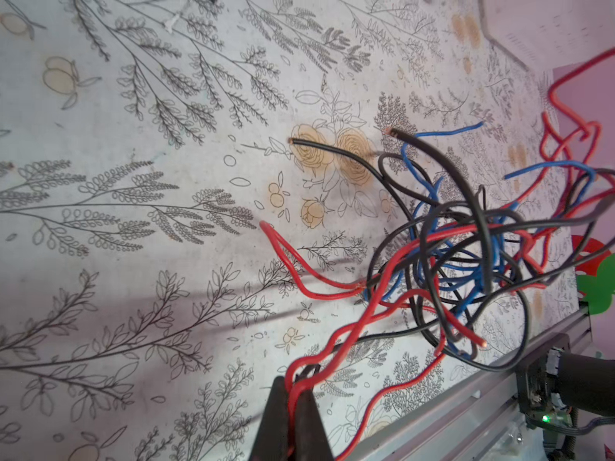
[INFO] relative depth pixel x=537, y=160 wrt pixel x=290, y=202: 30.1 centimetres
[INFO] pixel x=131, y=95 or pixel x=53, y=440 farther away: pixel x=131, y=95
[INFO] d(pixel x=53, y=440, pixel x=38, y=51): 13.3 centimetres
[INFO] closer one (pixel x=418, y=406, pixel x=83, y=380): pixel x=83, y=380
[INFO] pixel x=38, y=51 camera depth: 9.3 centimetres
